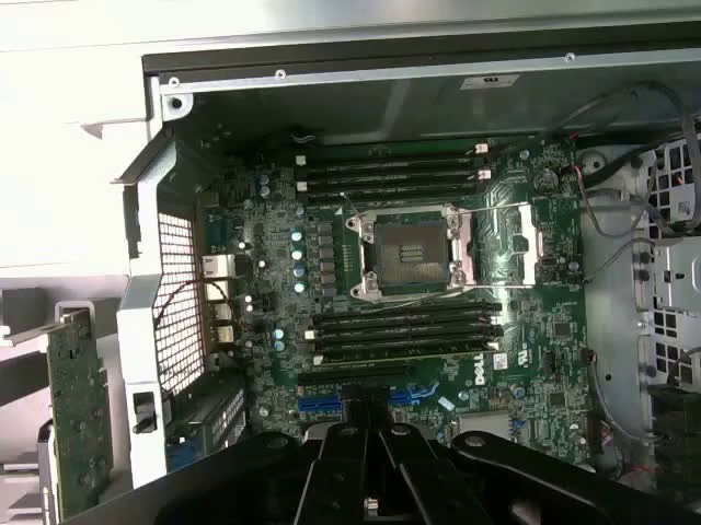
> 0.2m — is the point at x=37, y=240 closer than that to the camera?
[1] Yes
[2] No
2
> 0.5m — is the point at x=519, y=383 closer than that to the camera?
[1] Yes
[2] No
1
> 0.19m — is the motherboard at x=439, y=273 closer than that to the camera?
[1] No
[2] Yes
1
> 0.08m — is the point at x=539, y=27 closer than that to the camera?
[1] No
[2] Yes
1
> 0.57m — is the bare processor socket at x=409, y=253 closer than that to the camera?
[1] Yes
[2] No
1
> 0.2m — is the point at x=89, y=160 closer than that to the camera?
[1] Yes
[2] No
2
